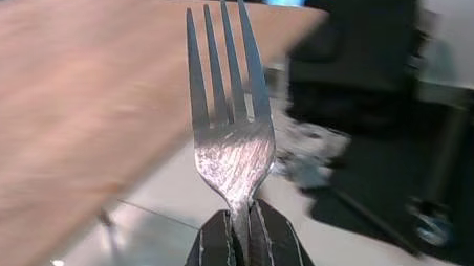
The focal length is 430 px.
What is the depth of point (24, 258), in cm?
25.2
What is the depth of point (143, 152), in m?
0.344
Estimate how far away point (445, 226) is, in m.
1.097
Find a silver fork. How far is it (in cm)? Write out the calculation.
Pixel: (233, 142)
Edges: (194, 134), (271, 128)
Apparent span = sqrt((271 - 194)**2 + (134 - 128)**2) = 77 px
True span ~ 2.3 cm
Depth = focal length * true span / apparent span = 430 * 2.3 / 77 = 12.8 cm
